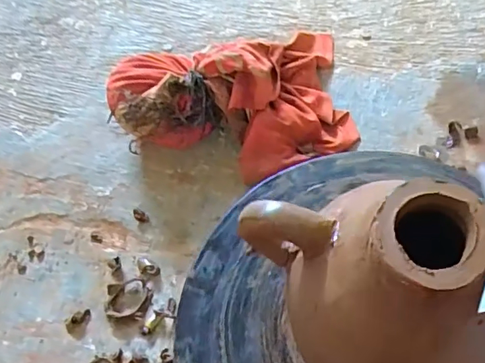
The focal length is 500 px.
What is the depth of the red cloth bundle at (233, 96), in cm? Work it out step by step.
Opposite edges: (106, 96), (333, 65)
True span ≈ 26.5 cm
Span in pixels = √((333 - 106)² + (96 - 65)²) = 229 px
Distance from the camera = focal length · true span / span in pixels = 500 · 26.5 / 229 = 57.9 cm
